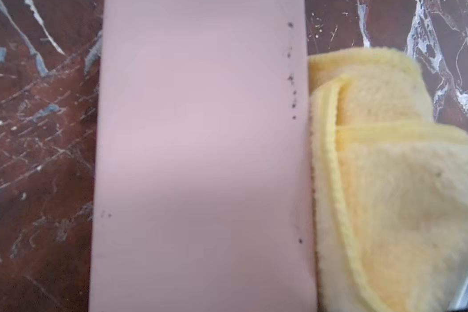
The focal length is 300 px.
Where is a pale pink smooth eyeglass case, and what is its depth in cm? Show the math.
Location: (204, 306)
Opposite edges: (96, 186), (310, 186)
Span in the image = 310 − 96 = 214 px
Actual span ≈ 6.6 cm
Depth = focal length × actual span ÷ span in the image = 300 × 6.6 ÷ 214 = 9.3 cm
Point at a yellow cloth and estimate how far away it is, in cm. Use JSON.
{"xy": [396, 166], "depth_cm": 7.8}
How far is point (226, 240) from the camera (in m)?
0.088
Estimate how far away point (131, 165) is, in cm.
9.5
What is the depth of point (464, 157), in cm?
7.5
